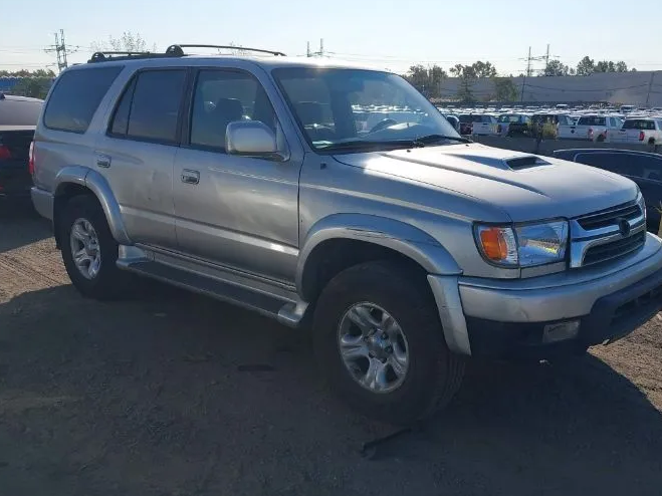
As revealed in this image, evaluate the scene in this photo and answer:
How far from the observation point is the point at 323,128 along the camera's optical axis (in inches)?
174

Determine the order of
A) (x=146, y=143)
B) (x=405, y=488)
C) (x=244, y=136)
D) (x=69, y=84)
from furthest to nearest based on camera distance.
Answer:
(x=69, y=84)
(x=146, y=143)
(x=244, y=136)
(x=405, y=488)

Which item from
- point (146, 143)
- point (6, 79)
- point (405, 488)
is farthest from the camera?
point (6, 79)

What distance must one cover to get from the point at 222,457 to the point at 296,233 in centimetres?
136

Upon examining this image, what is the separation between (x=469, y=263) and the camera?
3.41 m

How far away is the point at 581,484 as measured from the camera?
10.9 ft

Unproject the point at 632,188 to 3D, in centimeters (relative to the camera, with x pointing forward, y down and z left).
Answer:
(423, -37, -187)

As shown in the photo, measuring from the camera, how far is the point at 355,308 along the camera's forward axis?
388 cm

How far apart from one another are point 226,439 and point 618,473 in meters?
2.04

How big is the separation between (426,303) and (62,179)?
12.4ft

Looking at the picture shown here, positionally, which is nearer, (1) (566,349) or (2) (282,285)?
(1) (566,349)

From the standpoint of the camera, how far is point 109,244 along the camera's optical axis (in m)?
5.78

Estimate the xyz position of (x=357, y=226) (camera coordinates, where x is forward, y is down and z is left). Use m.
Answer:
(3.78, -0.12, -0.14)

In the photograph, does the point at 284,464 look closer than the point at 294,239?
Yes

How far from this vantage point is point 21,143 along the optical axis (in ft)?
30.1

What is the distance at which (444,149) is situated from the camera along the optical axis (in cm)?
454

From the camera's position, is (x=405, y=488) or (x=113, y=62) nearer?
(x=405, y=488)

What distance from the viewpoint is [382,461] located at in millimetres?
3548

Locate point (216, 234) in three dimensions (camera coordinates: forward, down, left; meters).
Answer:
(4.71, -0.09, 0.78)

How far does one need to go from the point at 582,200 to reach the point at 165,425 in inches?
103

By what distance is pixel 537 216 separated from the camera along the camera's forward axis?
3431 mm

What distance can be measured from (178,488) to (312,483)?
0.64 meters

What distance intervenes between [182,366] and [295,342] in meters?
0.89
